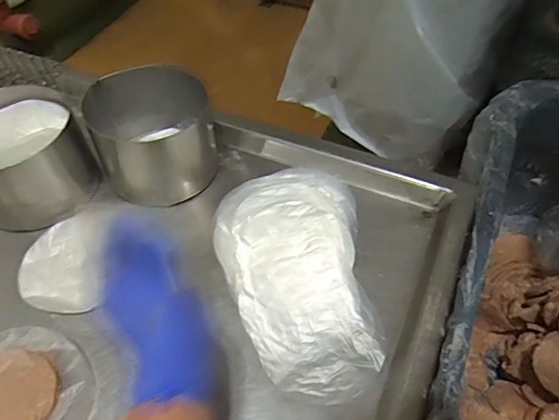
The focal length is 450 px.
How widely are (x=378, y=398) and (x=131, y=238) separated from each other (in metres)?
0.264

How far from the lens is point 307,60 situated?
3.210ft

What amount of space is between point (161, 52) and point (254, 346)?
2.284m

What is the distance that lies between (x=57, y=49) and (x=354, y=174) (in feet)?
6.489

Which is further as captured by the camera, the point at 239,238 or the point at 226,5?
the point at 226,5

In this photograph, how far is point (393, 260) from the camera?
19.80 inches

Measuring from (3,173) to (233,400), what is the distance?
13.74 inches

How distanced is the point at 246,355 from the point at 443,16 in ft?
1.959

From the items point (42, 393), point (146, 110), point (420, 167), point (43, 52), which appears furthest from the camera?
point (43, 52)

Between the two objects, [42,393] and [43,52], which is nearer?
[42,393]

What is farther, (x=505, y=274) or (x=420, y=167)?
(x=420, y=167)

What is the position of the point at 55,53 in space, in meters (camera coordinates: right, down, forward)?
(-1.016, -0.711, 2.067)

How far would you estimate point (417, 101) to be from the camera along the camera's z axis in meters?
0.849

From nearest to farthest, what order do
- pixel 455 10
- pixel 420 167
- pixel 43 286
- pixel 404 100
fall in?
pixel 43 286 → pixel 455 10 → pixel 404 100 → pixel 420 167

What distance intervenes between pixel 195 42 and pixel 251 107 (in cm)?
44.5

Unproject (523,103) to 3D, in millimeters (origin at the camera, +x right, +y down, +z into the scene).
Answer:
(321, -140, 583)

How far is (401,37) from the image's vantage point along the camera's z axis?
0.774 metres

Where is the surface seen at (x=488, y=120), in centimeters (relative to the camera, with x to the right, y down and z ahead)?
(26.5, -11.4, 56.5)

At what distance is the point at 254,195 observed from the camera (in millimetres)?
532

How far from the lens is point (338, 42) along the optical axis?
0.893 metres

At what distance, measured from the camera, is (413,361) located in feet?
1.375

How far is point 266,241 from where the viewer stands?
1.636ft

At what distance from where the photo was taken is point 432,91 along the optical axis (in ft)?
2.673
